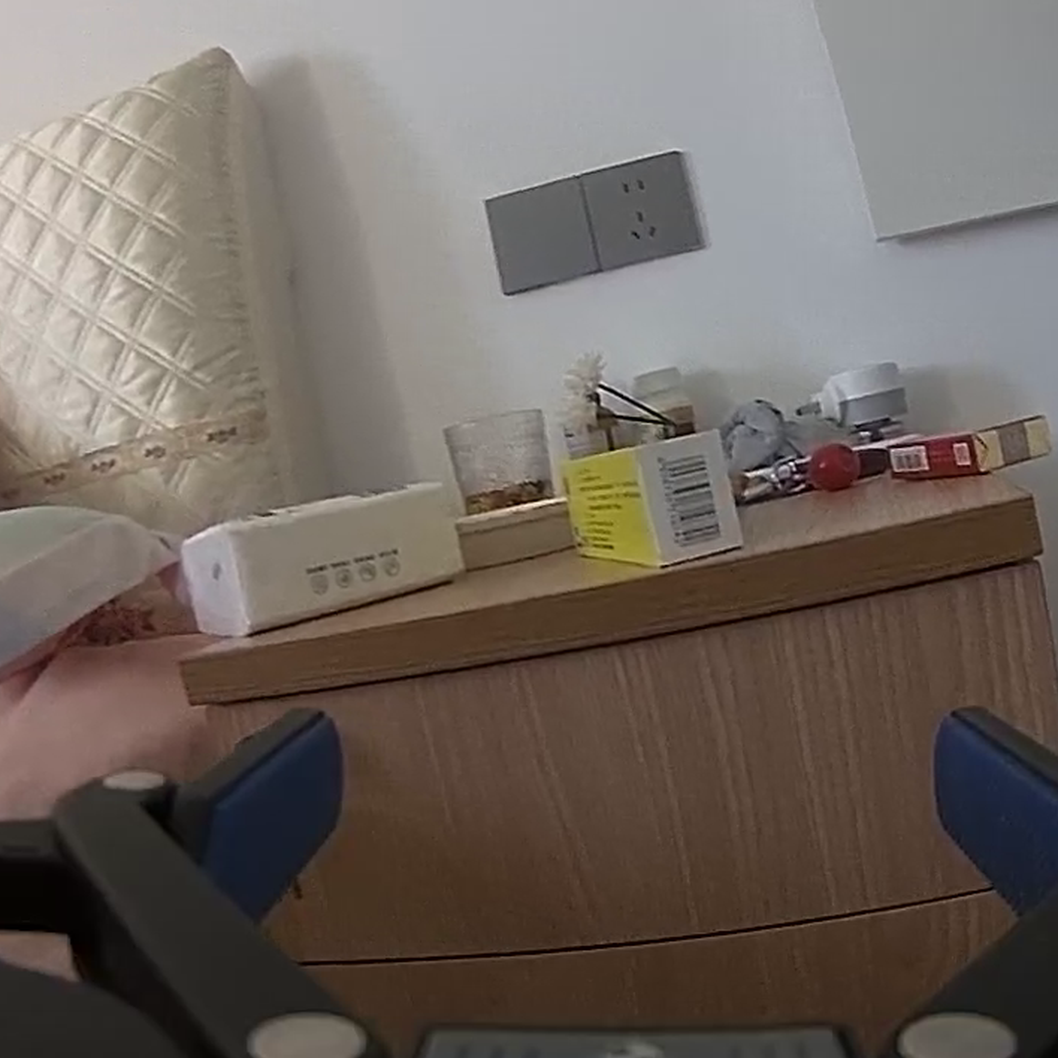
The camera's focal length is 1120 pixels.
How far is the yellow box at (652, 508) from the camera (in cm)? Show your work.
Physical span ≈ 5.3 cm
Edges: (639, 446), (665, 567)
Span in pixels = √((665 − 639)² + (567 − 446)²) = 124 px
Distance = focal length × physical span / span in pixels = 1120 × 5.3 / 124 = 47.9 cm
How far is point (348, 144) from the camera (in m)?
0.97
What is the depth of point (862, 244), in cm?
89.8
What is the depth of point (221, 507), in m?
0.85
